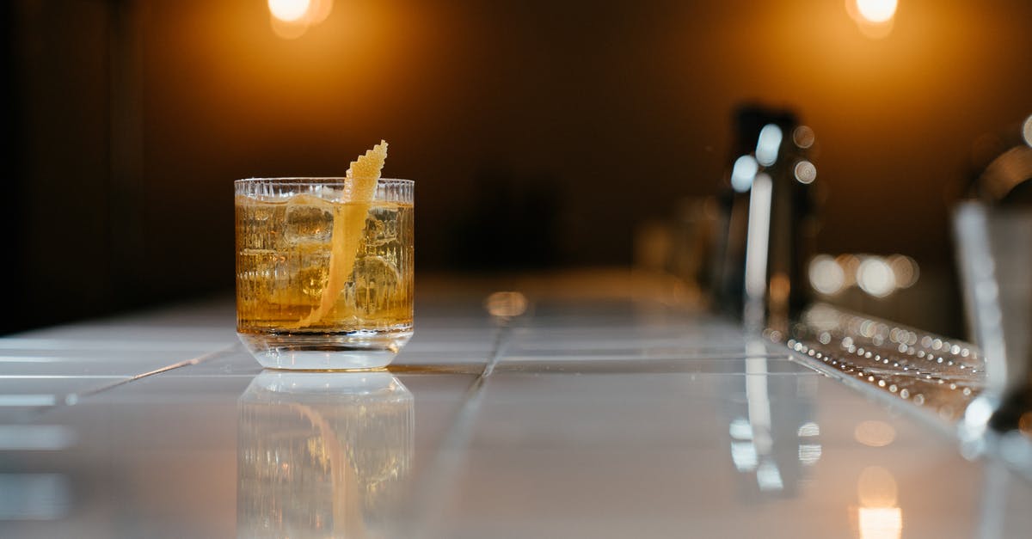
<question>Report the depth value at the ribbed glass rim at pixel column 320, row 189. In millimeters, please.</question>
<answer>831 millimeters.</answer>
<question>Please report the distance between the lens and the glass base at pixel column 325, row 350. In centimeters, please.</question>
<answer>82.4 centimeters.</answer>
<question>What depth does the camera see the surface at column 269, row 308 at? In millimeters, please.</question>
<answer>828 millimeters.</answer>
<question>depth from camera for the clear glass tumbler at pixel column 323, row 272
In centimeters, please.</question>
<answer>82.6 centimeters.</answer>
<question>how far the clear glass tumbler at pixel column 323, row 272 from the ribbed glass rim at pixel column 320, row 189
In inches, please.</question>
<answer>1.6 inches.</answer>
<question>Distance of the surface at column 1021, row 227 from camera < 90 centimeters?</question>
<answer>Yes.</answer>
